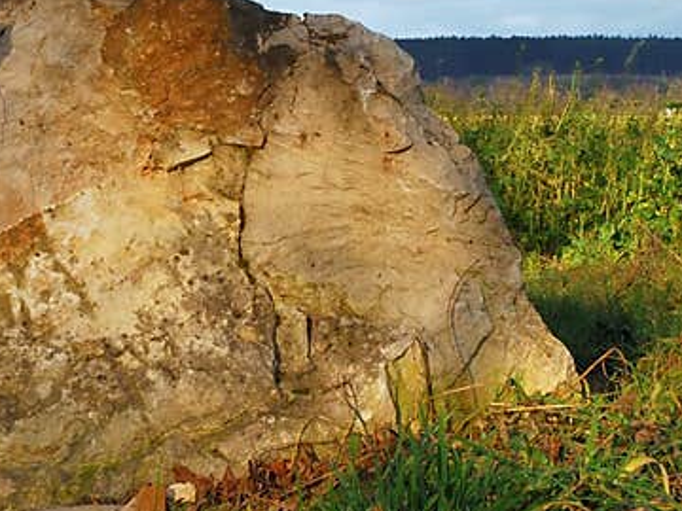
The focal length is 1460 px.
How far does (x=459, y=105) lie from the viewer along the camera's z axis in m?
13.2

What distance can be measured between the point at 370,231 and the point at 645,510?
1.33 m

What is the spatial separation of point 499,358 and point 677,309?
2.12 meters

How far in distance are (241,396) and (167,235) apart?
0.58 meters

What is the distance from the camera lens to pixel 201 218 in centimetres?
483

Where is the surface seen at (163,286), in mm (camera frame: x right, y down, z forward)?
(-580, 102, 4759)

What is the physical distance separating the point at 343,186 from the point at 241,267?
0.45 meters

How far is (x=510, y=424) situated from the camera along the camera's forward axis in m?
4.84

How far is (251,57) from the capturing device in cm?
490

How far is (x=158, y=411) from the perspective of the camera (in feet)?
15.5

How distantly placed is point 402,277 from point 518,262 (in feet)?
1.57

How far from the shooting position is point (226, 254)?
15.8 ft

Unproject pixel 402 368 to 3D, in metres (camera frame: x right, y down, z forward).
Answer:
(0.20, 0.37, 4.84)

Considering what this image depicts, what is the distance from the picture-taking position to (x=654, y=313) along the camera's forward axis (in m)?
6.85

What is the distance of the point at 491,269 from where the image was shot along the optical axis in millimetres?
5065

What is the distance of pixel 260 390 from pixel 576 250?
617 cm

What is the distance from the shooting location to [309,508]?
4221 mm

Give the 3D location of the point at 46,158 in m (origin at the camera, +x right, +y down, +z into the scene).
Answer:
(-0.97, -0.32, 4.75)
